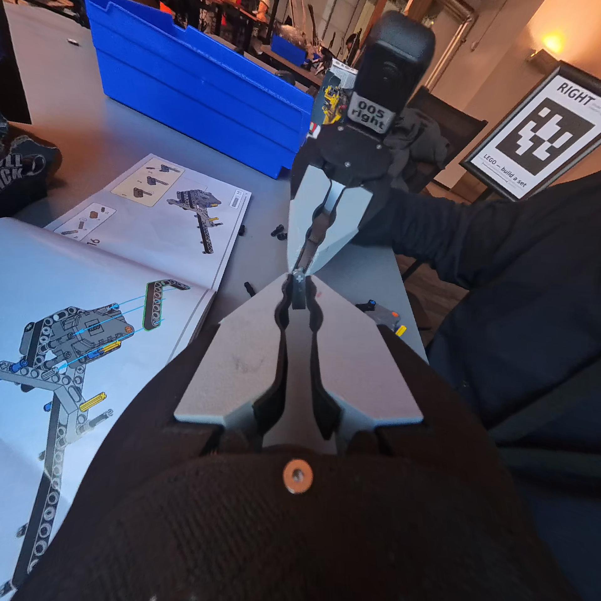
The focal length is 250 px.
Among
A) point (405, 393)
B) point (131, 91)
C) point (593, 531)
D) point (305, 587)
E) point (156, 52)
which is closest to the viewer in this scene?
point (305, 587)

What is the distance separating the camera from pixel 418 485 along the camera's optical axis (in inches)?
1.91

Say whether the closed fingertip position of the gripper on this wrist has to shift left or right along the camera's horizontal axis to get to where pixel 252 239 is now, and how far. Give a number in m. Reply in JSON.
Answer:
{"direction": "left", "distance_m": 0.054}

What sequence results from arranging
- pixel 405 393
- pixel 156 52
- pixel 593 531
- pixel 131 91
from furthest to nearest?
pixel 131 91, pixel 156 52, pixel 593 531, pixel 405 393

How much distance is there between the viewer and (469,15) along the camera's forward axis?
4.611m

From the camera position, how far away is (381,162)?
0.764ft

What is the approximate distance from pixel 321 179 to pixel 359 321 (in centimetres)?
17.0

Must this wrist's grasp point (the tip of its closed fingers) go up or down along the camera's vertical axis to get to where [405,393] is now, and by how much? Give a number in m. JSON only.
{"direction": "down", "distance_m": 0.041}

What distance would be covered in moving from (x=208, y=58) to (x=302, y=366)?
1.256ft

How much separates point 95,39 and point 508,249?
0.592 meters

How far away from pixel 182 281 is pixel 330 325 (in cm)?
13.0

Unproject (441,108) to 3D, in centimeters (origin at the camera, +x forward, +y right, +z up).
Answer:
(107.3, 59.9, 81.6)

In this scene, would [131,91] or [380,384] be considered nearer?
[380,384]

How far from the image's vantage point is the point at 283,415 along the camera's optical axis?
0.170 meters

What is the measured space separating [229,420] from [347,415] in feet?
0.100

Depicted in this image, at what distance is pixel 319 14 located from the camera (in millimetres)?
4767

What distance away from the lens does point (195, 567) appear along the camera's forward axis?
39mm

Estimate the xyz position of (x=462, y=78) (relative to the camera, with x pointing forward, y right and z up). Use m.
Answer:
(4.447, 2.857, 3.923)

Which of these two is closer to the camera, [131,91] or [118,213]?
[118,213]

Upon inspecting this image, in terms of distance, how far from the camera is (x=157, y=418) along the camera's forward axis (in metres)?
0.064

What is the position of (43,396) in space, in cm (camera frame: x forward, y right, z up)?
(11.7, -11.9, -4.4)

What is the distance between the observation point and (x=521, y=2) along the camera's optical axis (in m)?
3.740

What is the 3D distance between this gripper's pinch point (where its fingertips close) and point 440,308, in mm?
2097

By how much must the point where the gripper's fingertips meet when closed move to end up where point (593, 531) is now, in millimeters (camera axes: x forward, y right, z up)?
(13, 192, -167)

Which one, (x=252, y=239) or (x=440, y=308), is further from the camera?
(x=440, y=308)

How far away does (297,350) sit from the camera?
0.688ft

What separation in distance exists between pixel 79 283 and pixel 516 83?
616.5 centimetres
